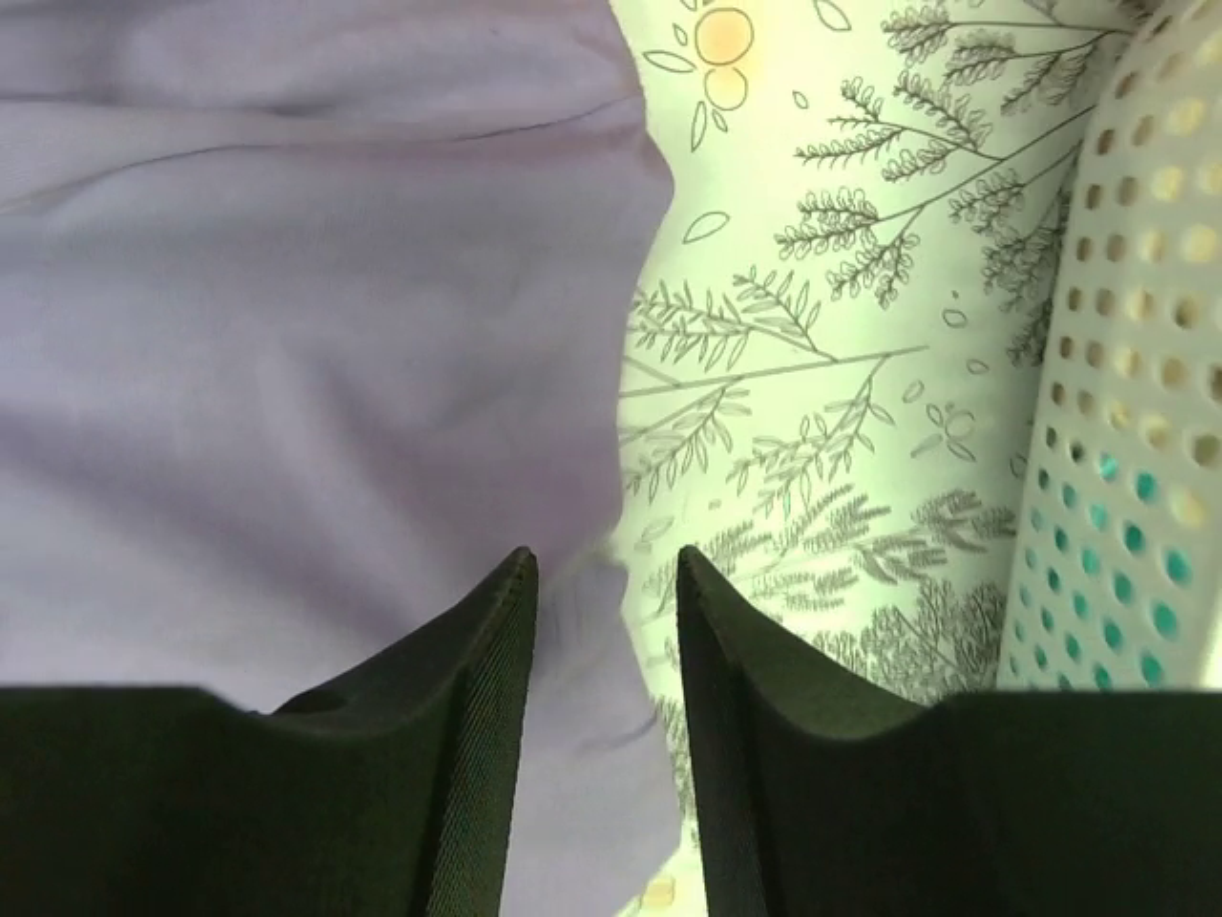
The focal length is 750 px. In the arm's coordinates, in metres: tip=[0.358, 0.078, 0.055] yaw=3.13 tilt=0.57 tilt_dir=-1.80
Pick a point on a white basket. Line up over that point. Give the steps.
White basket: at (1117, 558)
Spot straight below the gripper: (585, 495)
Offset right in the image ≈ 0.107 m
Offset up in the image ≈ -0.002 m
Image right, in the arm's axes = (cos(yaw), sin(yaw)) = (cos(3.13), sin(3.13)) = (-1.000, 0.012)
Image up, in the arm's axes = (-sin(yaw), cos(yaw)) = (-0.012, -1.000)
Move = offset right * image right + offset up * image up = 0.107 * (-1.000, 0.012) + (-0.002) * (-0.012, -1.000) = (-0.107, 0.003) m
New position = tip + move = (0.358, 0.078) + (-0.107, 0.003) = (0.251, 0.081) m
Distance to move = sqrt((-0.107)^2 + 0.003^2) = 0.107 m
Lined up already (within 0.02 m)? 0.107 >= 0.02, so no
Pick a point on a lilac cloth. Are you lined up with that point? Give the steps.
Lilac cloth: at (325, 243)
Spot straight below the gripper: (585, 495)
Offset right in the image ≈ -0.054 m
Offset up in the image ≈ 0.061 m
Image right, in the arm's axes = (cos(yaw), sin(yaw)) = (cos(3.13), sin(3.13)) = (-1.000, 0.012)
Image up, in the arm's axes = (-sin(yaw), cos(yaw)) = (-0.012, -1.000)
Move = offset right * image right + offset up * image up = -0.054 * (-1.000, 0.012) + 0.061 * (-0.012, -1.000) = (0.053, -0.062) m
New position = tip + move = (0.358, 0.078) + (0.053, -0.062) = (0.411, 0.016) m
Distance to move = sqrt(0.053^2 + (-0.062)^2) = 0.082 m
Lined up (within 0.02 m)? 0.082 >= 0.02, so no
